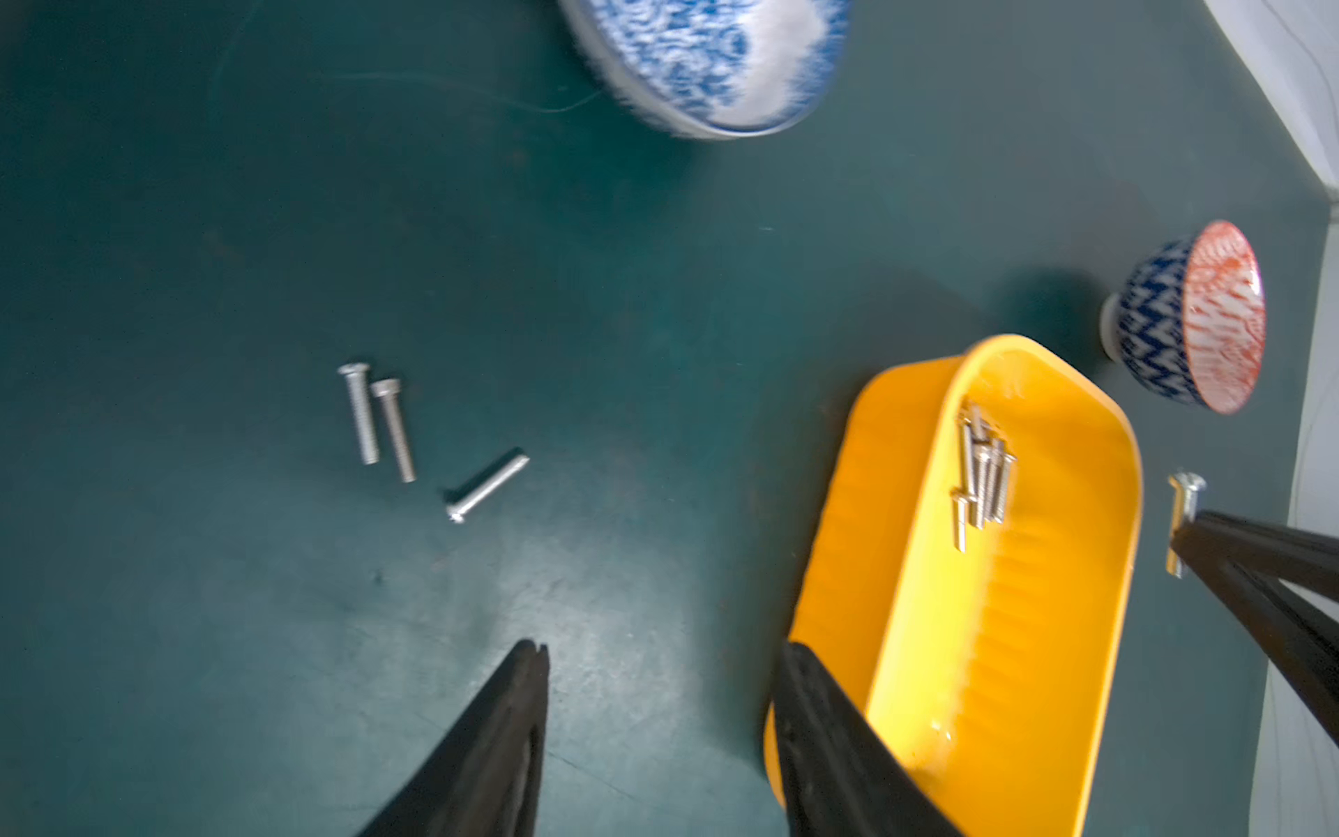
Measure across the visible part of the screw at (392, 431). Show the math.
Real size ≈ 3.0 cm
Opposite edges: (384, 379), (399, 469)
Size in the image = √((399 - 384)² + (469 - 379)²) = 91 px
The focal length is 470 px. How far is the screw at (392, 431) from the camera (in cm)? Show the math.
Distance = focal length × real size / size in the image = 470 × 3.0 / 91 = 15.5 cm
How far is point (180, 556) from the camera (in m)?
0.14
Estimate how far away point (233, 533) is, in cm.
14.9
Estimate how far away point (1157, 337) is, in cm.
29.0
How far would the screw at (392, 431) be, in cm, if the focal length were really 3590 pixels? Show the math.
Distance = focal length × real size / size in the image = 3590 × 3.0 / 91 = 118.4 cm
